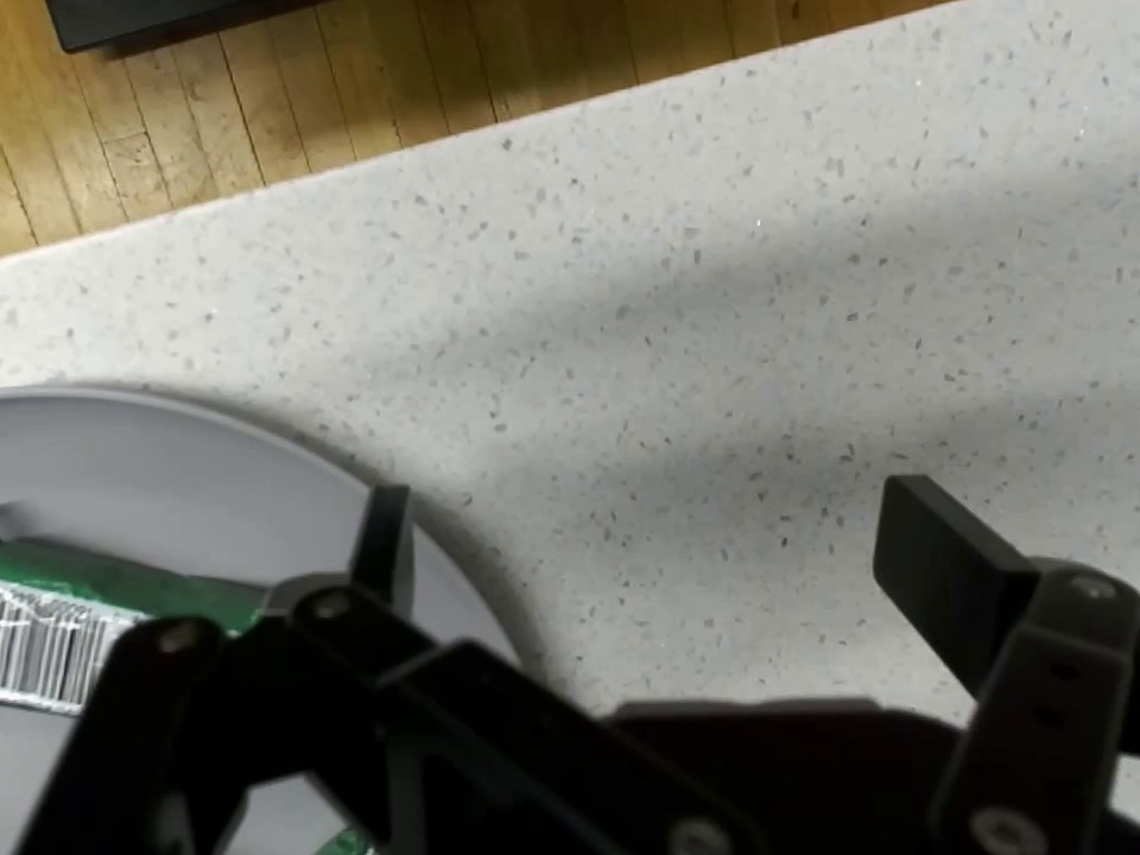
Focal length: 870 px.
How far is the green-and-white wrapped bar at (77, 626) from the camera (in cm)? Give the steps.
True span ≈ 4.3 cm
Edges: (56, 714), (96, 552)
Span in pixels = √((96 − 56)² + (714 − 552)²) = 167 px
Depth = focal length × true span / span in pixels = 870 × 4.3 / 167 = 22.4 cm
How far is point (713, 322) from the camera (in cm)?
23.7
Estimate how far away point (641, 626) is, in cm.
26.0
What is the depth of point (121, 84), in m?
1.052
